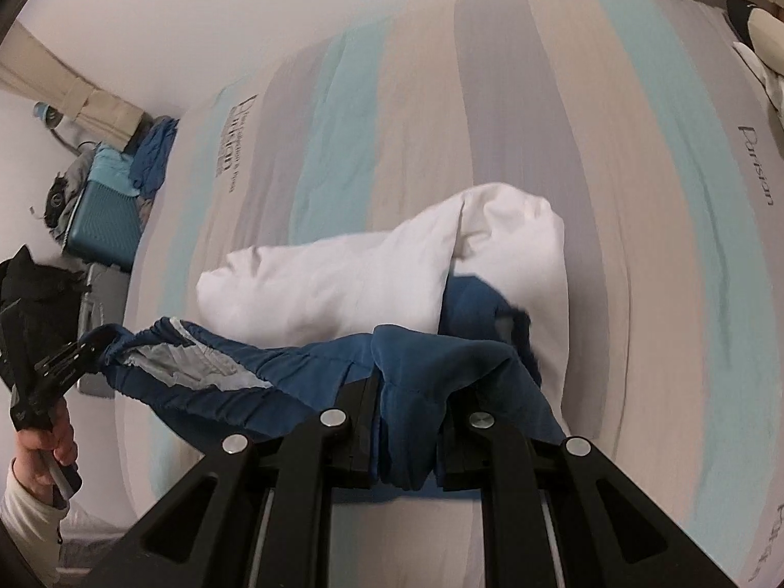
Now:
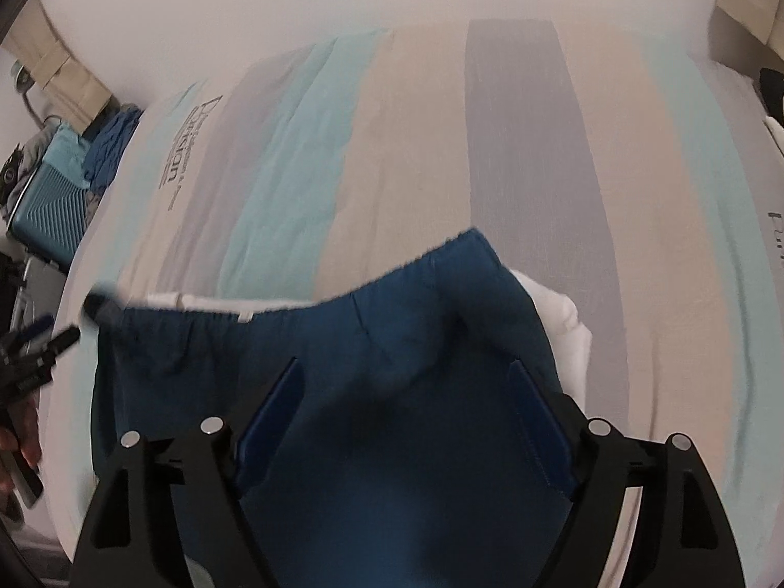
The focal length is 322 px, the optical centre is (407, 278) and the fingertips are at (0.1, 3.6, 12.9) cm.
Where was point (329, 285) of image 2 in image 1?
[377, 217]
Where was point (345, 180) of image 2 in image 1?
[379, 138]
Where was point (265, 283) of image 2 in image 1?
[328, 224]
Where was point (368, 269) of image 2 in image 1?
[404, 199]
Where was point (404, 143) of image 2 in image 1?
[418, 107]
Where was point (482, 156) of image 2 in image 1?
[476, 110]
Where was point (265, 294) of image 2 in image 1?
[329, 233]
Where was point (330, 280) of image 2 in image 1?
[378, 213]
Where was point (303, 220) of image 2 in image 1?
[351, 175]
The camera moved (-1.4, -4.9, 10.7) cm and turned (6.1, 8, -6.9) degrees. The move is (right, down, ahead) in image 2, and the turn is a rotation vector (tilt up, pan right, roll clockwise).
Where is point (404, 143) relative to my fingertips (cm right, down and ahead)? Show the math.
Same point in image 1: (418, 107)
Lens distortion: too large to triangulate
Depth ≈ 32.3 cm
Right of the camera ≈ -0.2 cm
Down from the camera ≈ -14.4 cm
Offset = (right, down, depth) - fingertips = (-0.2, -14.4, 32.3) - (0.1, 3.6, 12.9) = (-0.3, -18.0, 19.4) cm
Would closing now pinch that exact spot? no
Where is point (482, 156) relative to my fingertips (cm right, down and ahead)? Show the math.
Same point in image 1: (476, 110)
Lens distortion: too large to triangulate
Depth ≈ 30.0 cm
Right of the camera ≈ 7.6 cm
Down from the camera ≈ -12.2 cm
Offset = (right, down, depth) - fingertips = (7.6, -12.2, 30.0) - (0.1, 3.6, 12.9) = (7.5, -15.8, 17.1) cm
Would closing now pinch that exact spot? no
